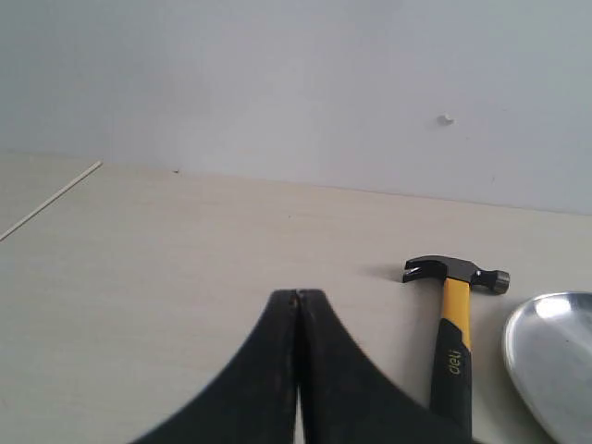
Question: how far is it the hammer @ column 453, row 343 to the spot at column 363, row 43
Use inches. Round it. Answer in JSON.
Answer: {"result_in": 16}

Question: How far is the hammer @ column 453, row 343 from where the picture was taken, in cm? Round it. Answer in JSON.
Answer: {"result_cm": 39}

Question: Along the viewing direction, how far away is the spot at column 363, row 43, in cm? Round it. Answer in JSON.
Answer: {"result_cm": 61}

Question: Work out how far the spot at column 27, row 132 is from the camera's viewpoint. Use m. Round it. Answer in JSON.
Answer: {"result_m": 0.73}

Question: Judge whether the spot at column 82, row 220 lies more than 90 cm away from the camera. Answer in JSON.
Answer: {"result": false}

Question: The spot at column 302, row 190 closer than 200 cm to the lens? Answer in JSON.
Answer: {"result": true}

